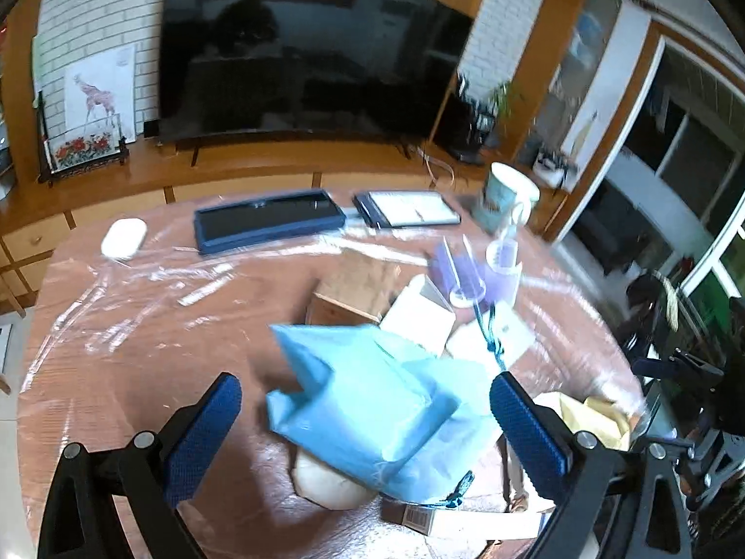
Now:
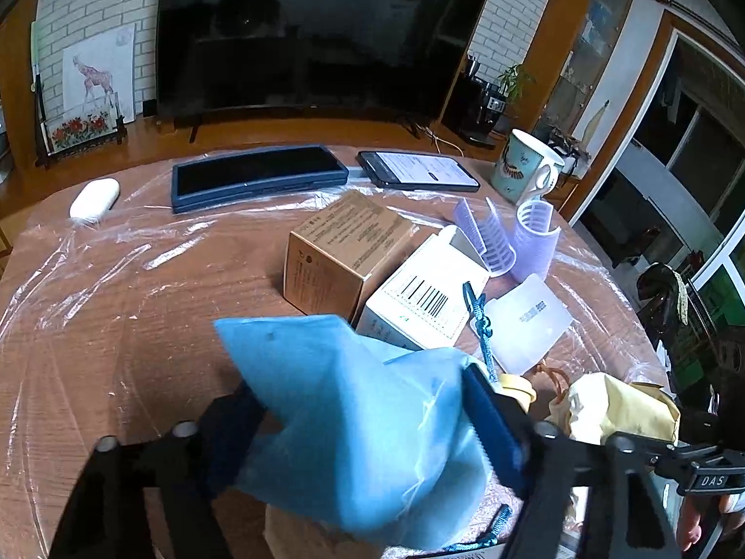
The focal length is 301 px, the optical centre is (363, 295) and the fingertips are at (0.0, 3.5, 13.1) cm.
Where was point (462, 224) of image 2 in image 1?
[442, 260]
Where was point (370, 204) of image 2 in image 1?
[366, 259]
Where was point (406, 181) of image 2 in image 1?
[395, 223]
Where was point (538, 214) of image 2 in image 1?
[505, 253]
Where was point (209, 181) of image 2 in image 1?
[229, 227]
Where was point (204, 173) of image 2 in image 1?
[223, 219]
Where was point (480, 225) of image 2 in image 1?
[458, 261]
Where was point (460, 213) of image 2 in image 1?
[441, 251]
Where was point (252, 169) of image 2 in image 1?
[265, 216]
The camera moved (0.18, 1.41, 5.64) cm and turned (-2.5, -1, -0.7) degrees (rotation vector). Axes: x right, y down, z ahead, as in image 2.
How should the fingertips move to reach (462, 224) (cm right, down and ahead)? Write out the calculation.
Match in image 1: (442, 260)
Lens distortion: too large to triangulate
Estimated depth ≈ 24.5 cm
Right of the camera ≈ 8.5 cm
Down from the camera ≈ -6.1 cm
From the fingertips = (right, down, depth) − fingertips = (8.5, -6.1, 24.5) − (0.0, 3.5, 13.1) = (8.5, -9.6, 11.4) cm
Would the fingertips close on that exact spot? no
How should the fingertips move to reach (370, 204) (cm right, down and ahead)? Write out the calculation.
Match in image 1: (366, 259)
Lens distortion: small
Corrected for the turn = (366, 259) rotated by (2.5, 1, 0.7) degrees = (372, 246)
Shift in y = 246 − 204 = 42 px
Pixels from centre = 246 − 295 = -49 px
Depth = (focal length × move down − pixels from centre × move ahead) / shift = (301 × 1.41 − (-49) × 5.64) / 42 = (424.41 − (-276.36)) / 42 = 700.77 / 42 = 16.7 cm
Right of the camera ≈ 0.4 cm
Down from the camera ≈ -5.2 cm
From the fingertips = (right, down, depth) − fingertips = (0.4, -5.2, 16.7) − (0.0, 3.5, 13.1) = (0.4, -8.7, 3.6) cm
Would the fingertips close on that exact spot? no
